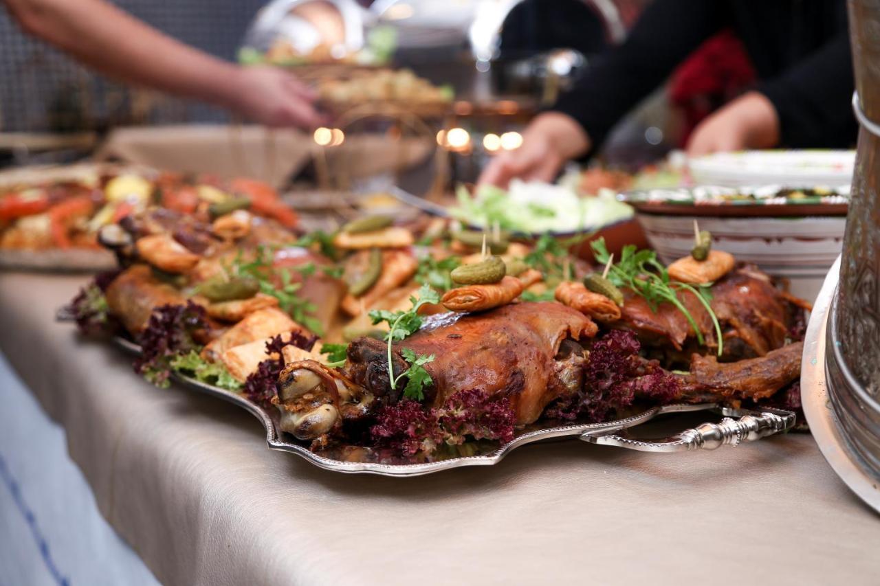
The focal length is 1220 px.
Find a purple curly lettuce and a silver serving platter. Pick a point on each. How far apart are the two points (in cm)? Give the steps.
Purple curly lettuce: pixel (443, 423), depth ≈ 74.9 cm
Silver serving platter: pixel (529, 434), depth ≈ 76.4 cm
Offset in the image plane ≈ 5.4 cm
Depth offset = 76.4 - 74.9 = 1.5 cm
Distance = √(offset in the image plane² + depth offset²) = √(5.4² + 1.5²) = 5.6 cm
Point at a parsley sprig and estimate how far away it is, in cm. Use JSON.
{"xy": [654, 284], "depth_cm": 86.3}
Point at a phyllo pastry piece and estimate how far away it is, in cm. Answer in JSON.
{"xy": [258, 354], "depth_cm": 87.9}
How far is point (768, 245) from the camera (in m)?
0.95
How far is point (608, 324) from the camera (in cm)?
84.7
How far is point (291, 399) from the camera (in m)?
0.74
